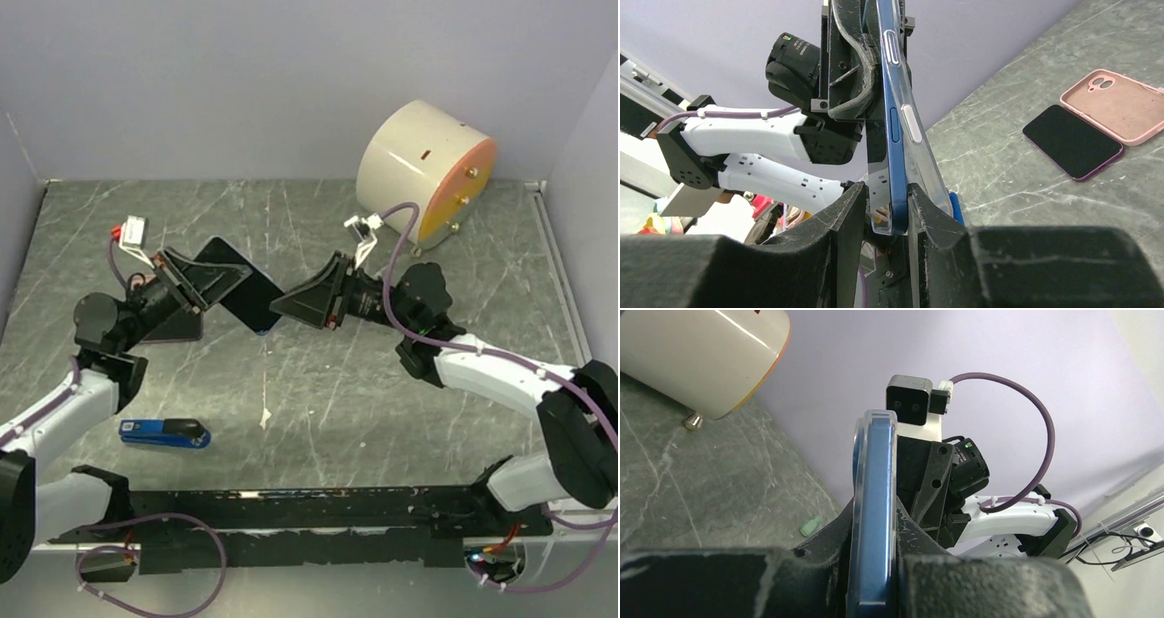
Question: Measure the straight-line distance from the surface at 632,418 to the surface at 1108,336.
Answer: around 101.5 centimetres

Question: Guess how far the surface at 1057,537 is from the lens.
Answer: around 45.8 centimetres

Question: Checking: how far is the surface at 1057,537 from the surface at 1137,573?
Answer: around 75.0 centimetres

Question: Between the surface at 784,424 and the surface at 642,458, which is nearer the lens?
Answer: the surface at 642,458

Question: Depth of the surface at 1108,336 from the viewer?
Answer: around 71.2 centimetres

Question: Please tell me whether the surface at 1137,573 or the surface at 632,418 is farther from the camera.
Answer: the surface at 1137,573

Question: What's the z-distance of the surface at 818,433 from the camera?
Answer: around 83.0 centimetres

